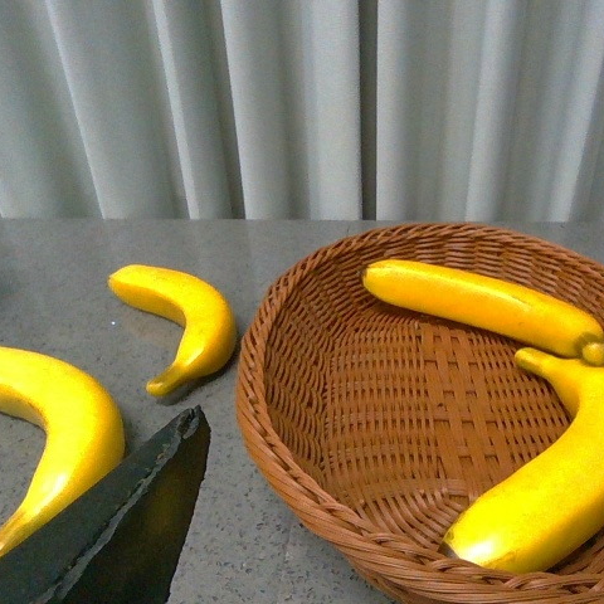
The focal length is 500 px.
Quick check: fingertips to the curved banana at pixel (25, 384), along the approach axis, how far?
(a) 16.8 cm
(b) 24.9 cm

a

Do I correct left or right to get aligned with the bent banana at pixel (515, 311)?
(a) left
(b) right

b

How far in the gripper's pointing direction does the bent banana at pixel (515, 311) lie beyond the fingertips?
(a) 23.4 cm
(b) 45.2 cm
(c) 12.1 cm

a

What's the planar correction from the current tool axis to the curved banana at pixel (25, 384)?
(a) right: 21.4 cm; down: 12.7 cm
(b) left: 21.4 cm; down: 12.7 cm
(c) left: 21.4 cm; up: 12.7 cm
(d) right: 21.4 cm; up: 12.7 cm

b

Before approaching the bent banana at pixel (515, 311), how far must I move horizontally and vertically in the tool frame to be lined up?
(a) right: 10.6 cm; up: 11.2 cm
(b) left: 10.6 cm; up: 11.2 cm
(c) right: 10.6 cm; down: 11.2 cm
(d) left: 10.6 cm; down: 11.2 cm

c

